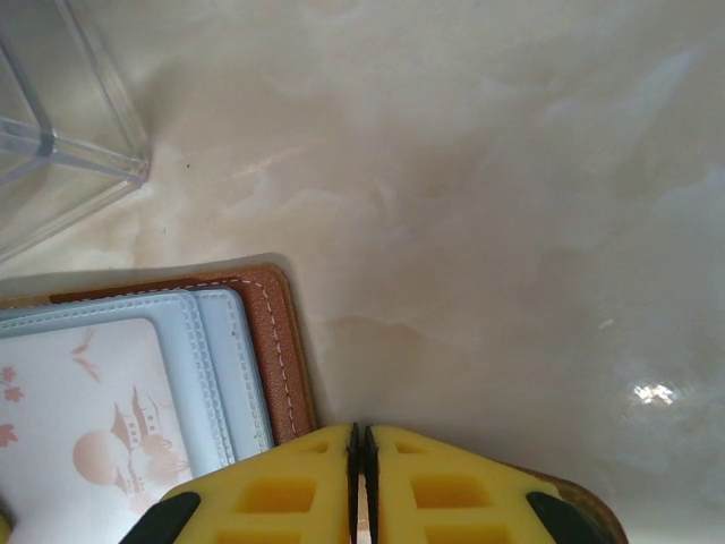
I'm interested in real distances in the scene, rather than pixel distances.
* **dist the spot at x=679, y=239 to the spot at x=47, y=343:** 4.9 inches
* **the spot at x=264, y=465 ↔ the spot at x=547, y=105 distance:** 2.9 inches
* **dist the spot at x=505, y=69 to the spot at x=697, y=321:** 2.0 inches
* **camera-to-spot at x=697, y=321 distance:** 2.9 inches
* **the spot at x=679, y=239 z distance from camera:** 2.8 inches
